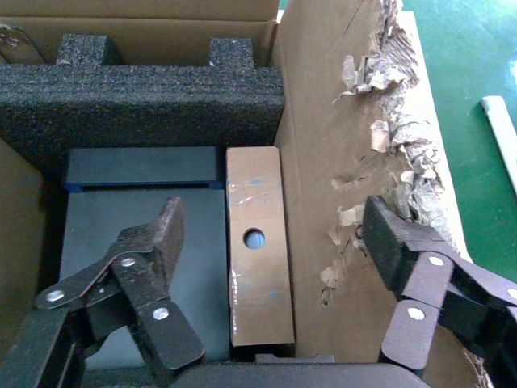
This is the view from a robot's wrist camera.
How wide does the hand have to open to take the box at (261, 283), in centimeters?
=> 5.3 centimeters
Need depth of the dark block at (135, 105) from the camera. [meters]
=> 0.315 meters
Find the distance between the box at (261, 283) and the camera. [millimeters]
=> 313 millimeters
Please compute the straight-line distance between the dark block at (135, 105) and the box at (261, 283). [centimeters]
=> 19.5 centimeters
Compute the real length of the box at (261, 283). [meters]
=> 0.180 meters
